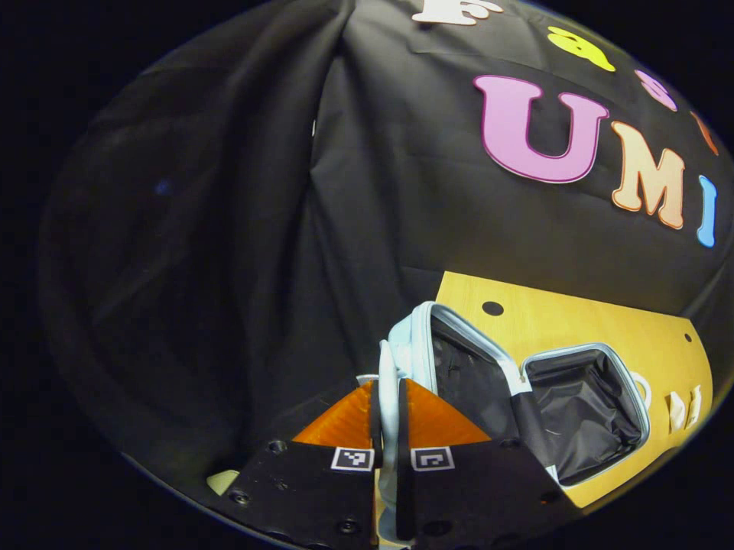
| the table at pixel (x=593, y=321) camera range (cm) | 43.3 |
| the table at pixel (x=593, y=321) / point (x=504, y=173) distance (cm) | 50.6 |
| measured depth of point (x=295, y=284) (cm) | 68.3 |
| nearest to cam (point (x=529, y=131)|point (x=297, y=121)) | point (x=529, y=131) |
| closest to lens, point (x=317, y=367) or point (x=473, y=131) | point (x=473, y=131) |
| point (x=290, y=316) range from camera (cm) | 69.6 |
